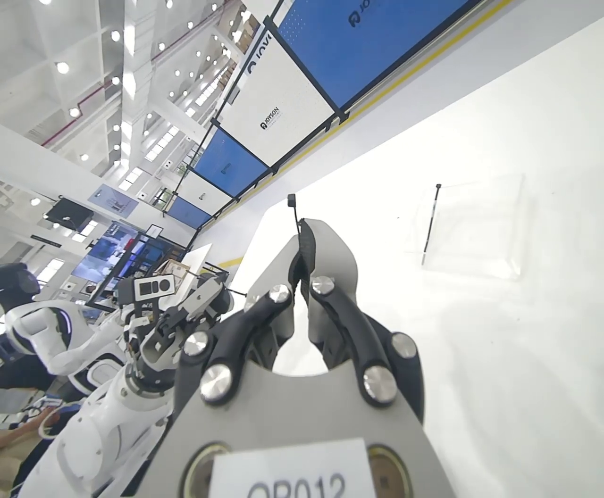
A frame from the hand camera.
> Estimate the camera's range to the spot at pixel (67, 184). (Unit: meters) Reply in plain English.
The estimated depth of the spot at pixel (67, 184) from the camera is 4.18 metres.
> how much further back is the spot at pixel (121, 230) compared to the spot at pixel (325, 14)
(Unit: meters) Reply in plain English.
The depth of the spot at pixel (121, 230) exceeds that of the spot at pixel (325, 14) by 2.59 metres.
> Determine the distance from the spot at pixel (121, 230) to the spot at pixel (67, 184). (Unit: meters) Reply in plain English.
The Euclidean distance from the spot at pixel (121, 230) to the spot at pixel (67, 184) measures 1.37 metres.
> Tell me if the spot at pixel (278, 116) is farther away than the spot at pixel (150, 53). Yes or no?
No
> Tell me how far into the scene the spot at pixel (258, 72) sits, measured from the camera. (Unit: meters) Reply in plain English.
In this image, the depth of the spot at pixel (258, 72) is roughly 2.13 metres.
